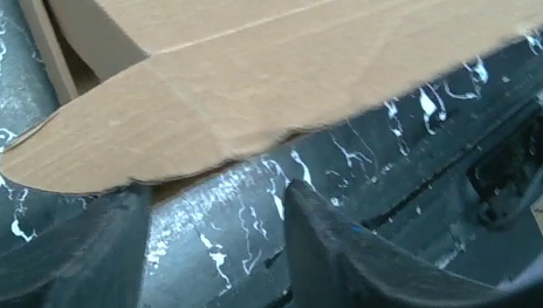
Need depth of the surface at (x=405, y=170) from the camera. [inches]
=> Roughly 18.2 in
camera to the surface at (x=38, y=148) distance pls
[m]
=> Roughly 0.135 m
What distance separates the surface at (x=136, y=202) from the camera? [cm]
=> Roughly 12.3 cm
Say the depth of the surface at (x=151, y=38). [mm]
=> Roughly 172 mm
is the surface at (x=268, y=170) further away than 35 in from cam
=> Nope
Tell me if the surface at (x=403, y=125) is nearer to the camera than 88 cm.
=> Yep
